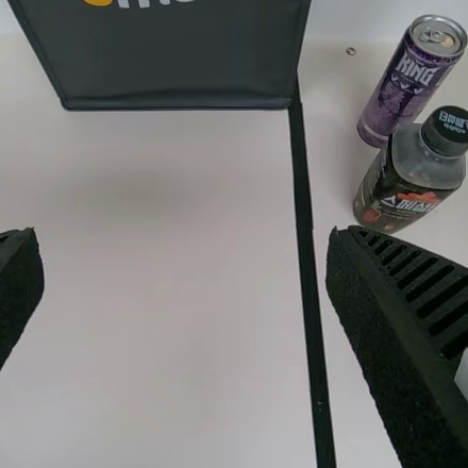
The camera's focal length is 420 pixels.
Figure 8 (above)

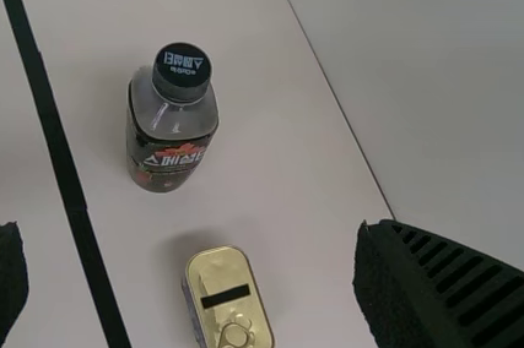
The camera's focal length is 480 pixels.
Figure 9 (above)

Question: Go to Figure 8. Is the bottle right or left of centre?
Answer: right

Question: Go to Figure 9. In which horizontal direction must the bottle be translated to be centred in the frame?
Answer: right

